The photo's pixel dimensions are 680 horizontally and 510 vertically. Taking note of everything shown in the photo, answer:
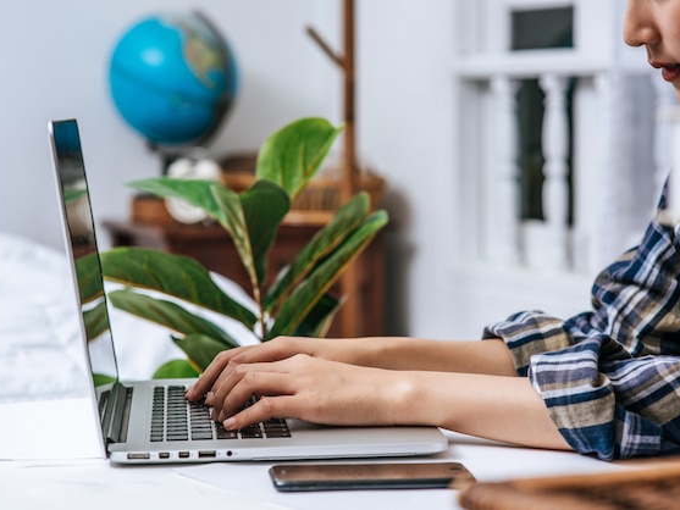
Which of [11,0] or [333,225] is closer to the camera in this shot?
[333,225]

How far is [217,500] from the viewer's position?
772mm

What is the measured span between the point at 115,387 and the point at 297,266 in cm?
34

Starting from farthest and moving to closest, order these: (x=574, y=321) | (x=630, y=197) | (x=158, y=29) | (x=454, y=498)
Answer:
1. (x=158, y=29)
2. (x=630, y=197)
3. (x=574, y=321)
4. (x=454, y=498)

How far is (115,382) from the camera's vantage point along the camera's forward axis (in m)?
1.02

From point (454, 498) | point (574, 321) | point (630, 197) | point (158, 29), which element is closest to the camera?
point (454, 498)

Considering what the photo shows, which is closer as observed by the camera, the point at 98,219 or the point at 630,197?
the point at 630,197

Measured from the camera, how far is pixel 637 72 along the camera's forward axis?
2.37 meters

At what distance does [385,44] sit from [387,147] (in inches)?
10.8

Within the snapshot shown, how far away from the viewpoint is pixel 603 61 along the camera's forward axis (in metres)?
2.46

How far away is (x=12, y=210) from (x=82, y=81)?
1.26ft

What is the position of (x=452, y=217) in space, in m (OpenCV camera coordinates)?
(0.28, -0.09, 2.92)

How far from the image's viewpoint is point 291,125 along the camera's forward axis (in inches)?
52.0

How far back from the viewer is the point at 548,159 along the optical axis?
270cm

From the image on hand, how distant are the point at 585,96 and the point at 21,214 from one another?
146 centimetres

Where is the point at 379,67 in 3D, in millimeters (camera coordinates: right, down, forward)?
(106, -510, 3187)

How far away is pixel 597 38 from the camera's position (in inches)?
101

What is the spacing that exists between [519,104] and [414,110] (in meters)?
0.32

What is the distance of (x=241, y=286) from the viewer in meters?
2.91

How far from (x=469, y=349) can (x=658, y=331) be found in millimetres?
167

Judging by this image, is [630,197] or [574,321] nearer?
[574,321]

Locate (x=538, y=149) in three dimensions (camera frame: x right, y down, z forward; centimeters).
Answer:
(48, -25, 282)

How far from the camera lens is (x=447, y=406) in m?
0.90
